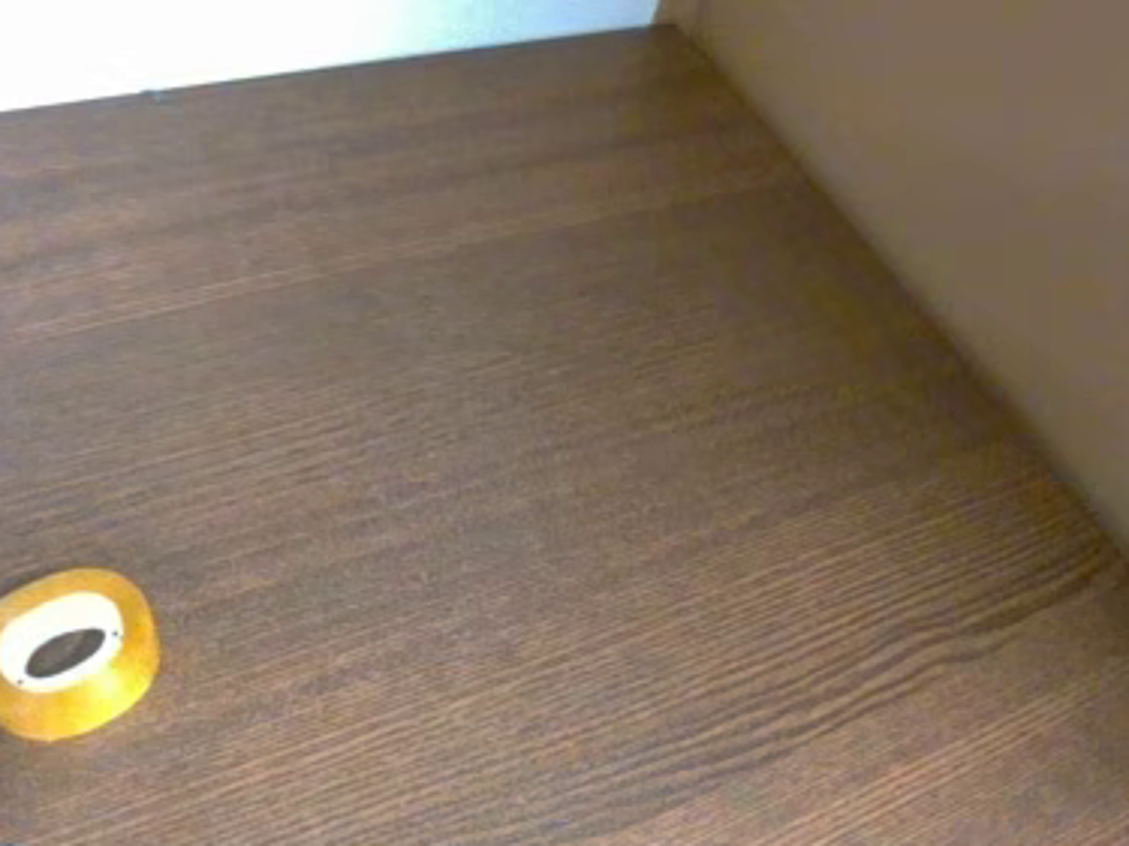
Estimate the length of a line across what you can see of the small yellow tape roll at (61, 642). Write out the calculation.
Physical size ≈ 5.3 cm
Edge pixels: (27, 584), (98, 724)
Size in pixels = sqrt((98 - 27)^2 + (724 - 584)^2) = 157 px
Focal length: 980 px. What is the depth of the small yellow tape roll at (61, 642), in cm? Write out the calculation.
Depth = focal length * physical size / size in pixels = 980 * 5.3 / 157 = 33.1 cm
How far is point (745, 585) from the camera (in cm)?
39.8
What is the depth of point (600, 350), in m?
0.452
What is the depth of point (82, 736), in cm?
32.1
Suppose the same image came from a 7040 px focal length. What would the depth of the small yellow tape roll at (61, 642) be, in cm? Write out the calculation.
Depth = focal length * physical size / size in pixels = 7040 * 5.3 / 157 = 237.7 cm
